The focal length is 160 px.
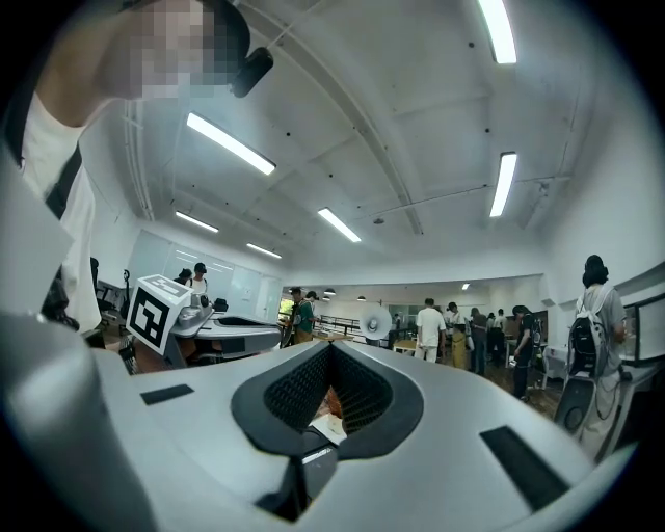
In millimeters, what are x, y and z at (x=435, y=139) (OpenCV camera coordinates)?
(1401, -1695, 1553)

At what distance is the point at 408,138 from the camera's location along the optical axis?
1.664 meters

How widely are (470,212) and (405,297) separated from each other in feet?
14.089

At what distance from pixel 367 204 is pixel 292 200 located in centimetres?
178.5

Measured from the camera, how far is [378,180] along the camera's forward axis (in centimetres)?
264.3

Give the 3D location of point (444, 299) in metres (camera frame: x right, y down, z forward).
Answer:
(4.609, 1.405, 5.602)

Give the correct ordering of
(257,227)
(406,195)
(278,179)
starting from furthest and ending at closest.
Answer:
(257,227)
(278,179)
(406,195)

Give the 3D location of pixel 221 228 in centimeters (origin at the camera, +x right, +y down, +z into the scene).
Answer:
(-397.2, -135.7, 495.9)

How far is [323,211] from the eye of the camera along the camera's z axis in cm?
248.3

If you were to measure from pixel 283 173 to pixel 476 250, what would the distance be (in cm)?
434.7

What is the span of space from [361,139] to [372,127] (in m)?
0.266

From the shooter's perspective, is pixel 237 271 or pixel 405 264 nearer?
pixel 405 264

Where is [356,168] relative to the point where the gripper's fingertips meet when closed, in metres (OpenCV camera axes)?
(0.451, -1.762, 2.407)

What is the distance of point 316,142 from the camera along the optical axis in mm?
2117

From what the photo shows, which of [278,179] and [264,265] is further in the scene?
[264,265]

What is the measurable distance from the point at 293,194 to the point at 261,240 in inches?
131.88

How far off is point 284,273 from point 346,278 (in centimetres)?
323.6

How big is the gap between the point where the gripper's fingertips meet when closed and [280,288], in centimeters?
686.9

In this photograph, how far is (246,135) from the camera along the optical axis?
1988 mm

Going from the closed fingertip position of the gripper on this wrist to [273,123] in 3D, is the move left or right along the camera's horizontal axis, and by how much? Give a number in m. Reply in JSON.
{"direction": "left", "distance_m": 0.858}

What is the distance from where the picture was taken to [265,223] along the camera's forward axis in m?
4.966

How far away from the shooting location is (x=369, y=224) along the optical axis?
3.993 meters

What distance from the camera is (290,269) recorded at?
6.731m

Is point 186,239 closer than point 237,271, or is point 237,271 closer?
point 186,239

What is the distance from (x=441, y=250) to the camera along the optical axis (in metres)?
3.208

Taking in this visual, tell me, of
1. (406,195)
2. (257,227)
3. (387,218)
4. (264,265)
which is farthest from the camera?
(264,265)

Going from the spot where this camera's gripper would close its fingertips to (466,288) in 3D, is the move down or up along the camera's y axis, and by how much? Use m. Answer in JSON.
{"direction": "down", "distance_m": 0.879}
